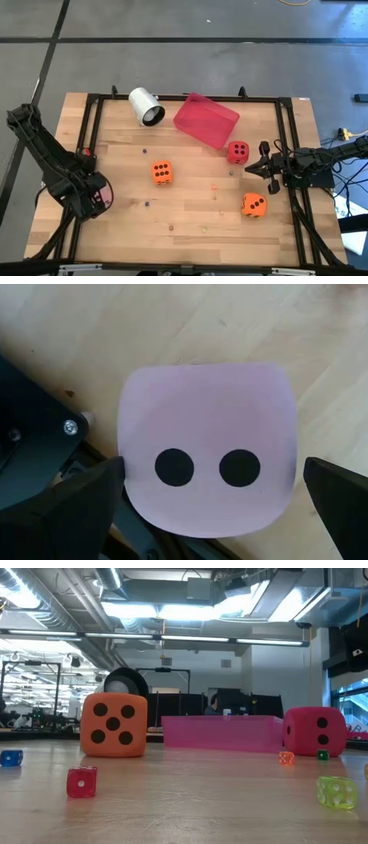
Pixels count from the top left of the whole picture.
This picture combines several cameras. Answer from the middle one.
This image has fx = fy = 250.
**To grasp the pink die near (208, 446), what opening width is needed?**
80 mm.

